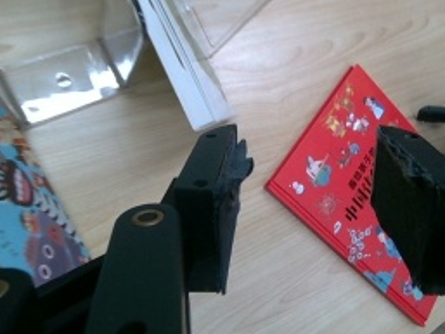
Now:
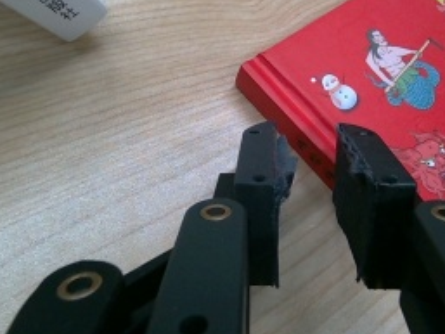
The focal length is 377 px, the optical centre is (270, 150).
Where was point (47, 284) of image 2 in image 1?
on the gripper
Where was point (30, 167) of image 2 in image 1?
hidden
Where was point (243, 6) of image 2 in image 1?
[275, 107]
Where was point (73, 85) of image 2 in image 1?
hidden
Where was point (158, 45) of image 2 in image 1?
[245, 122]
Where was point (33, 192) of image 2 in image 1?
hidden
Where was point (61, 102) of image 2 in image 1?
hidden
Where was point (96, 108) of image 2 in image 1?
hidden
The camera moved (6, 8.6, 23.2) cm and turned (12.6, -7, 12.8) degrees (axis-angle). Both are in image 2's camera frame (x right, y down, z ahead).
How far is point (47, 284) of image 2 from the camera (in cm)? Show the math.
Match in image 1: it moves with the camera, so can't triangulate
Depth: about 5.6 cm
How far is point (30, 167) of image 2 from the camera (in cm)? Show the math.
Match in image 1: hidden, so can't triangulate
Depth: about 9.5 cm
